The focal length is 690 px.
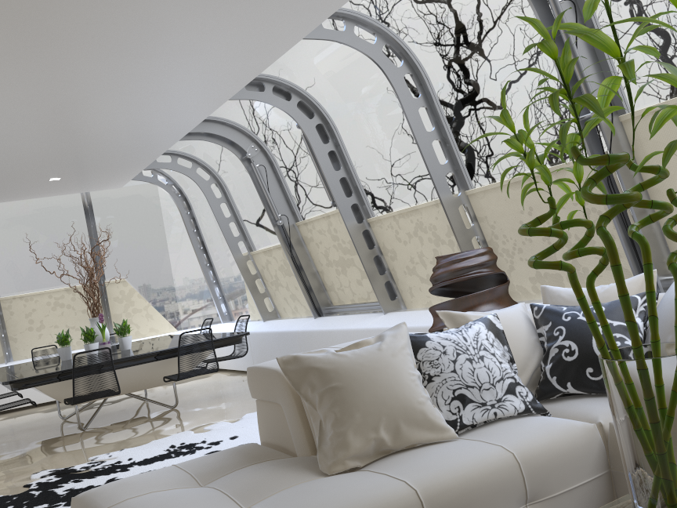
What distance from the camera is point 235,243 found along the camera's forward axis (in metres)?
9.82

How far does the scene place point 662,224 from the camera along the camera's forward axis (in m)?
4.60

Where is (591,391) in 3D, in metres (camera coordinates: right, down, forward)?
(1.12, 0.61, 3.08)

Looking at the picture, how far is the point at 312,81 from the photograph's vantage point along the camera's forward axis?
6769 mm

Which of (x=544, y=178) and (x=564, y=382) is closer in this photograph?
(x=544, y=178)

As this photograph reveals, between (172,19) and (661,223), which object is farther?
(661,223)

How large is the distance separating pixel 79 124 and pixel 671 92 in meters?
4.68

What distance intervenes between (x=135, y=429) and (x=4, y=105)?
136 inches

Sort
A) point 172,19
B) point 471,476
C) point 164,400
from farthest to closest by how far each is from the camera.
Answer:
point 164,400 > point 172,19 > point 471,476

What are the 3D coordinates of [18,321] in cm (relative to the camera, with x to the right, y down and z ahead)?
(-492, 103, 1061)

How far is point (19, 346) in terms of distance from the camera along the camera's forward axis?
10.7 metres

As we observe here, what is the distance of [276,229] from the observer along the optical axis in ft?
27.8

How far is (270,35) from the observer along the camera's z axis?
15.7 ft

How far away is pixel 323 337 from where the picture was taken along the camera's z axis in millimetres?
7941

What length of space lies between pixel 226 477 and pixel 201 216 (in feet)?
27.5

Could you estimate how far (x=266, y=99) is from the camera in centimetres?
684

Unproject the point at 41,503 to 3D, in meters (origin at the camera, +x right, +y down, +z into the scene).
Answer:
(-2.03, 1.71, 4.70)

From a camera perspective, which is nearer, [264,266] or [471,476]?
[471,476]

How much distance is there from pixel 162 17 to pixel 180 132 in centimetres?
296

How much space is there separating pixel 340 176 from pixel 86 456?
11.8ft

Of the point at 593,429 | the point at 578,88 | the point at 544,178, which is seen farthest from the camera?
the point at 578,88

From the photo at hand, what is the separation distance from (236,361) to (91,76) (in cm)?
608

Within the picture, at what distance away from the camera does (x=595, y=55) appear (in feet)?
14.8
